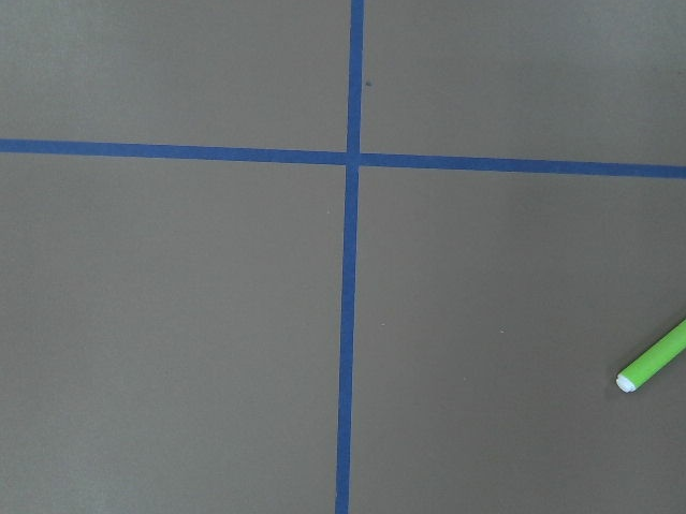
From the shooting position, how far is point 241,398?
0.379 meters

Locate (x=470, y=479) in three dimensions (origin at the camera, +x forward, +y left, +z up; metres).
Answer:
(0.384, -0.099, -0.172)

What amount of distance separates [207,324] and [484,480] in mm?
245

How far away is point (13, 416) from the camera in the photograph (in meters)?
0.373

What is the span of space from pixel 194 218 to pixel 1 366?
183 millimetres

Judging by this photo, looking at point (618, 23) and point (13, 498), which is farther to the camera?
point (618, 23)

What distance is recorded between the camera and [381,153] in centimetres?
38.7

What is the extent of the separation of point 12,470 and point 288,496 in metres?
0.208

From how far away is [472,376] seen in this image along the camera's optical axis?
386mm

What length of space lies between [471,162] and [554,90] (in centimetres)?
8.8

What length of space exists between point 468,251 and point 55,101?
33.7 centimetres

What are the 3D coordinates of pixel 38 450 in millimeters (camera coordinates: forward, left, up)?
(373, 230, -146)

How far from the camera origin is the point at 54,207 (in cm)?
37.7

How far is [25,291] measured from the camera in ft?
1.230

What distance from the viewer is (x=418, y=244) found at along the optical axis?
38.6 cm

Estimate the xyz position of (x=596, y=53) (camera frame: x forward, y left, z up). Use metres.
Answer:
(0.394, -0.201, 0.162)

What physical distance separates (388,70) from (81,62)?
0.235 meters

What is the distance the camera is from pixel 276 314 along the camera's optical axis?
15.02 inches

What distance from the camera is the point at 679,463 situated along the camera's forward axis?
0.390 m
